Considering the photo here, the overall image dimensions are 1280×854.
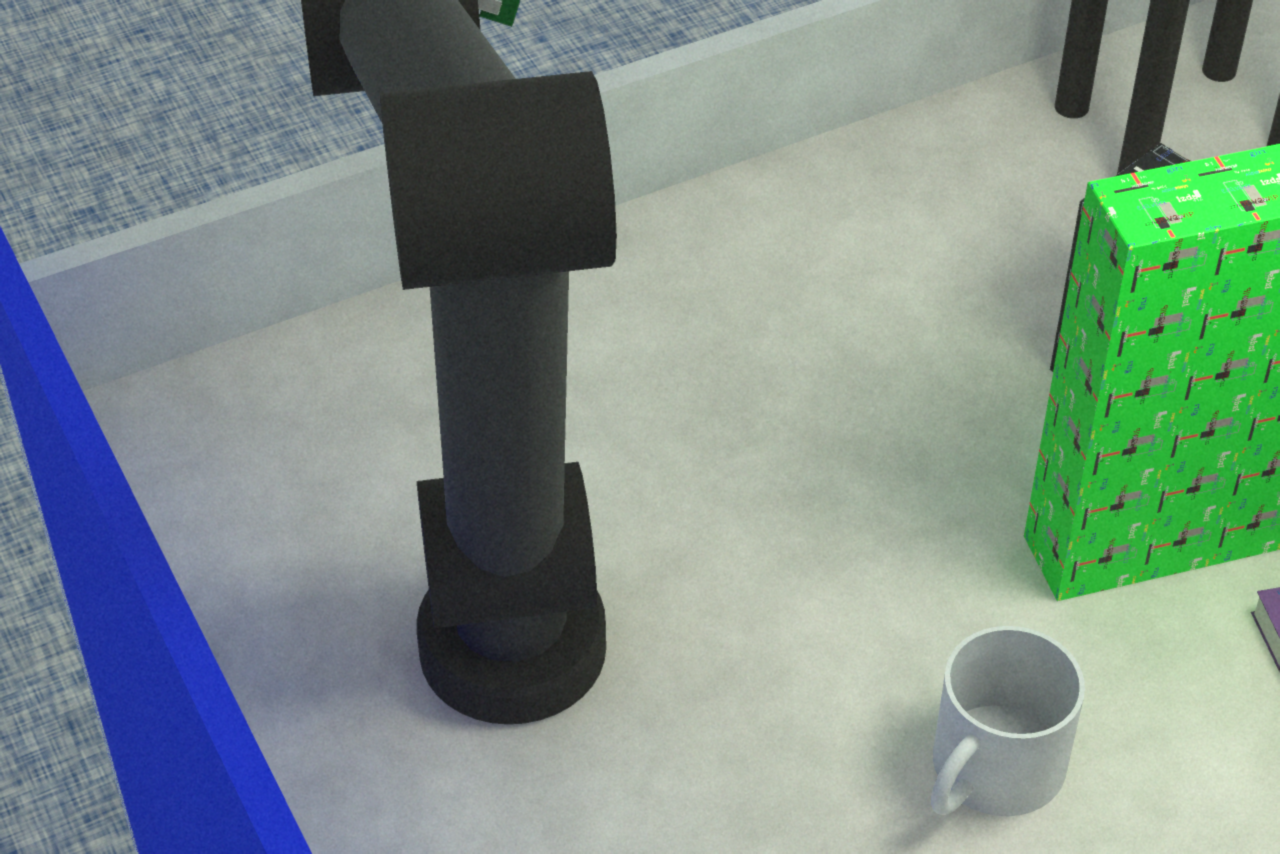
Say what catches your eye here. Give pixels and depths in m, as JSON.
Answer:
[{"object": "mug", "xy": [1009, 700], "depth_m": 1.473}]

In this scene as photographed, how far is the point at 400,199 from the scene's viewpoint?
1.050m

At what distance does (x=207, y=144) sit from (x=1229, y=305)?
169.9 cm

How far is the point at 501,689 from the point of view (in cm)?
144.9

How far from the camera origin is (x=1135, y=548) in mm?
1519

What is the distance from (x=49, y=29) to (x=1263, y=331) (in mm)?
1962

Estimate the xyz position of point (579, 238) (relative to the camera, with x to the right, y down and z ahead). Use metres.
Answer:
(-0.027, -0.084, 1.070)

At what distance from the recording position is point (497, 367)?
1179 mm

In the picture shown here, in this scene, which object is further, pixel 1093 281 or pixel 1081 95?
pixel 1081 95

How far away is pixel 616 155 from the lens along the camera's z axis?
1.758 meters

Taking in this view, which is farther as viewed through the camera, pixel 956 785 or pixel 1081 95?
pixel 1081 95

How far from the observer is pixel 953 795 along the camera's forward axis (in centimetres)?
140.8

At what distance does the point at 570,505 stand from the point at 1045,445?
0.312m

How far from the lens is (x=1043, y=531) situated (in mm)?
1535

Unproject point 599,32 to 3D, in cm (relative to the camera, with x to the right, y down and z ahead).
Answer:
(-5.0, -48.6, 296.3)

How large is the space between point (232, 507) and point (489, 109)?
59.9cm

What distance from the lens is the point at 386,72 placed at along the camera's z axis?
119.7cm

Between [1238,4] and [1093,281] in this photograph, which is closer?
[1093,281]
